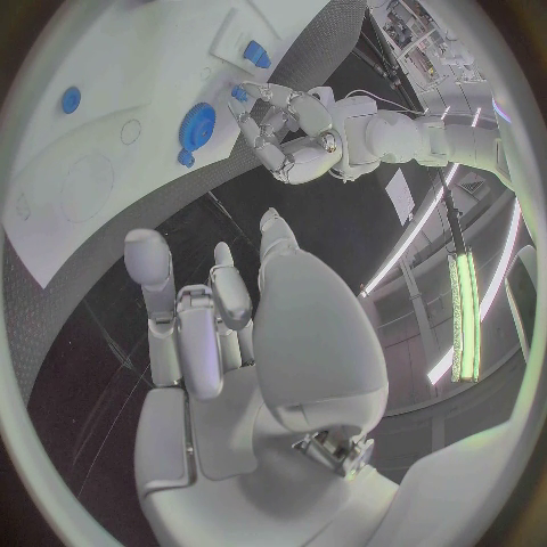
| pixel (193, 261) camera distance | 73.5 centimetres |
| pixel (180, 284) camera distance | 65.8 centimetres |
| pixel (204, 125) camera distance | 16.0 centimetres |
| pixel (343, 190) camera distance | 85.9 centimetres |
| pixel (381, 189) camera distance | 82.2 centimetres |
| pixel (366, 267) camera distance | 100.4 centimetres |
